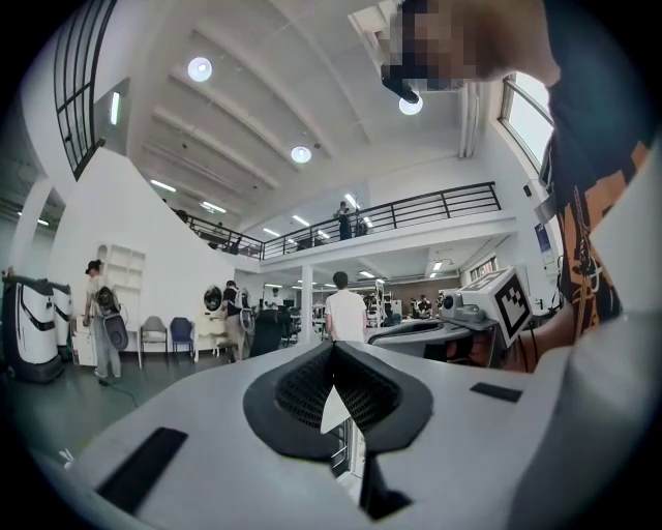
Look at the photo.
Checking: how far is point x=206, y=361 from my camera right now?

2.11 meters

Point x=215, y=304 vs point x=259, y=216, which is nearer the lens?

Point x=215, y=304

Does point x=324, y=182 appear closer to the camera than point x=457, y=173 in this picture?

Nope

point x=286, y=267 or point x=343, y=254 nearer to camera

Point x=343, y=254

